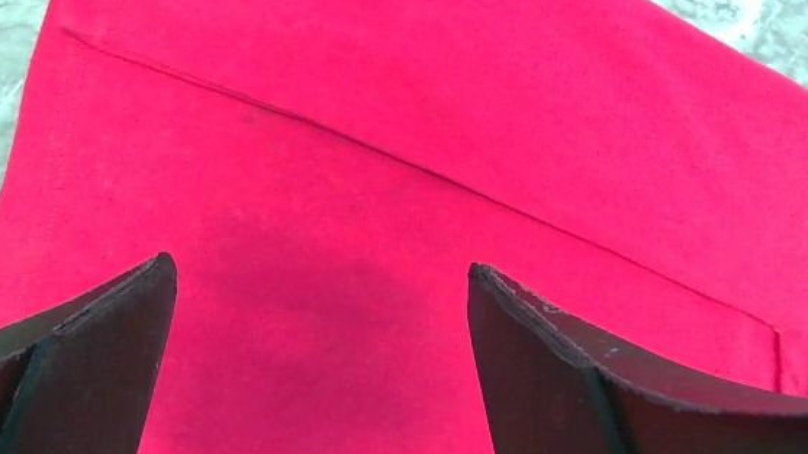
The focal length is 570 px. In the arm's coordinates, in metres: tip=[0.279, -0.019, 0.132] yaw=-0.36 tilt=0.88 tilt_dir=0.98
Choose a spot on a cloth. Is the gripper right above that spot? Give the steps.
Cloth: pixel (319, 80)
Spot straight below the gripper: (262, 235)
Gap right in the image ≈ 0.026 m
Gap up in the image ≈ 0.073 m
Image right, in the arm's axes = (cos(yaw), sin(yaw)) = (cos(-0.36), sin(-0.36)) = (0.936, -0.352)
Image up, in the arm's axes = (-sin(yaw), cos(yaw)) = (0.352, 0.936)
Move = gap right × image right + gap up × image up = 0.026 × (0.936, -0.352) + 0.073 × (0.352, 0.936) = (0.050, 0.059) m
Goal = tip + move = (0.279, -0.019) + (0.050, 0.059) = (0.329, 0.040) m
Distance to move = √(0.050² + 0.059²) = 0.077 m
Lined up (within 0.02 m)? 0.077 ≥ 0.02, so no
